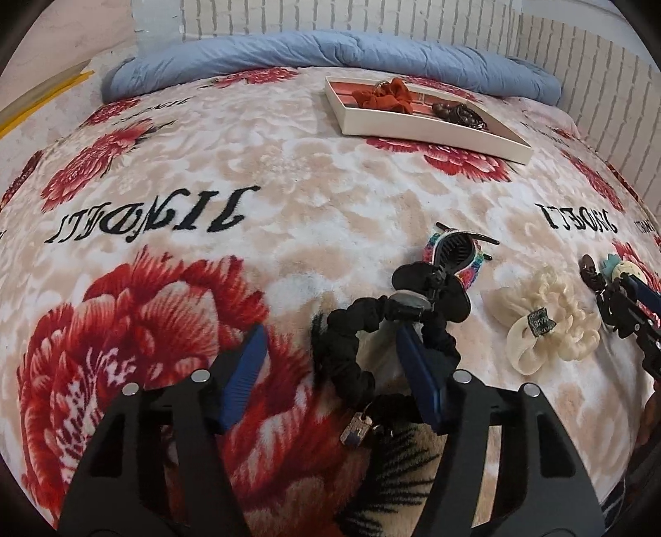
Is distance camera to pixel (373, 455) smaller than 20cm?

Yes.

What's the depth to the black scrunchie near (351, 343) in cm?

Approximately 10.9cm.

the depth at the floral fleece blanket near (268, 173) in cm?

Approximately 21.7cm.

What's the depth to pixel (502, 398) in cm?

Approximately 6.1cm.

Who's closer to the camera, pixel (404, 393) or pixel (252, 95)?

Pixel (404, 393).

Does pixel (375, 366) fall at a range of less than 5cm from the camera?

No.

